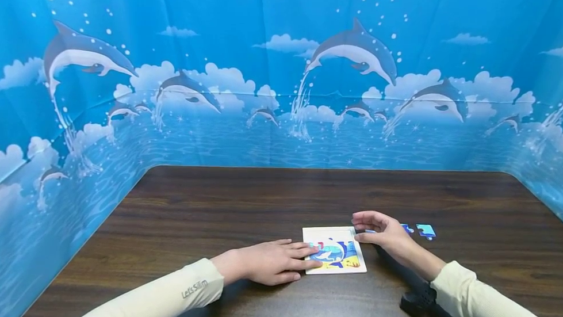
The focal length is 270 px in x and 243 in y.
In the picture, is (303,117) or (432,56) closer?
(432,56)

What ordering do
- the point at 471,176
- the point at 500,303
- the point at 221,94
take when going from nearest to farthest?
1. the point at 500,303
2. the point at 221,94
3. the point at 471,176

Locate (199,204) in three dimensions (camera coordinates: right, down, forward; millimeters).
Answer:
(-193, 120, 662)

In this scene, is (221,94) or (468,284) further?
(221,94)

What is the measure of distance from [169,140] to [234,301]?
47.2 cm

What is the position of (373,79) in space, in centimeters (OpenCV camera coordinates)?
(20.4, -19.5, 58.1)

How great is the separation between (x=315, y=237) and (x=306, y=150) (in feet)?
0.850

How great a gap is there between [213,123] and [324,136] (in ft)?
0.949

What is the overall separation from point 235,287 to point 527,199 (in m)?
0.681

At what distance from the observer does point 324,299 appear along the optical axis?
0.467 m

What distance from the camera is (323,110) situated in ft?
2.117

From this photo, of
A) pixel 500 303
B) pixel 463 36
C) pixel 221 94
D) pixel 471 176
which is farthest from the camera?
pixel 471 176

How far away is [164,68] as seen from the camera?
0.620 metres

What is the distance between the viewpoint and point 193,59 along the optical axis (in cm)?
59.6

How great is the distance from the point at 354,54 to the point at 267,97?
22.1cm

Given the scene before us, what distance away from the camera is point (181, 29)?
553 millimetres

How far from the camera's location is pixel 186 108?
0.678 meters

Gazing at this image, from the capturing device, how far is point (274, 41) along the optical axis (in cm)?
54.2

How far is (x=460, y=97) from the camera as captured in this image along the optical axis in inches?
22.92

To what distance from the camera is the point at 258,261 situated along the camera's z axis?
0.459m

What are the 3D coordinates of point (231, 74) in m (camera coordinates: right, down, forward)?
(-0.113, -0.213, 0.605)

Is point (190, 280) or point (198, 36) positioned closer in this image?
point (190, 280)

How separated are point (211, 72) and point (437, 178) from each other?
64.0cm
